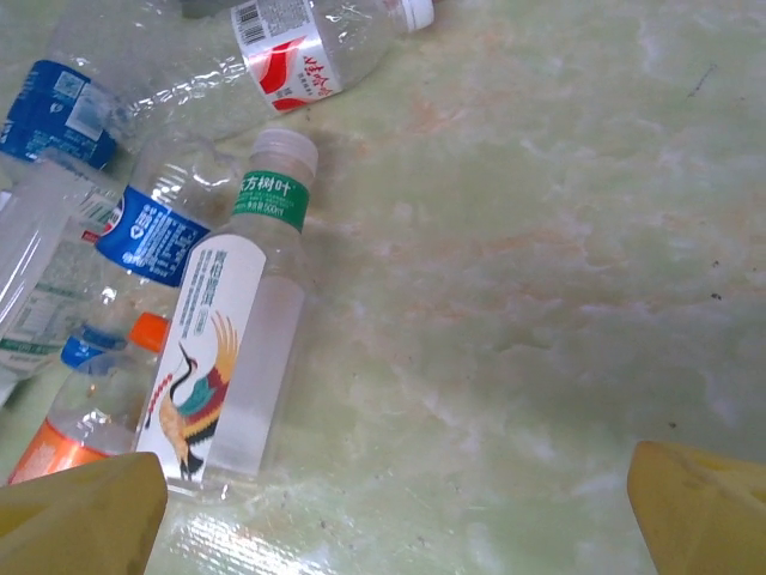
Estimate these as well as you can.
To slide the orange cap at (147,334) away from the centre of the photo, which side of it should I push, right or left?
Answer:
right
Which vertical edge of the frame is the closest one to the orange cap at (147,334), right or left?
Answer:
left
Right or left: which direction should I push the white-capped bottle at (224,362) to close its gap with the photo's centre line?
Answer:
right
Treating the picture as a map oriented with north at the top, which is further south: the white-capped bottle at (224,362) or the red-white label at (278,36)?
Answer:
the white-capped bottle
After a horizontal flip of this photo, the gripper would be on which side of the white-capped bottle at (224,362): left or right?
Answer:
left
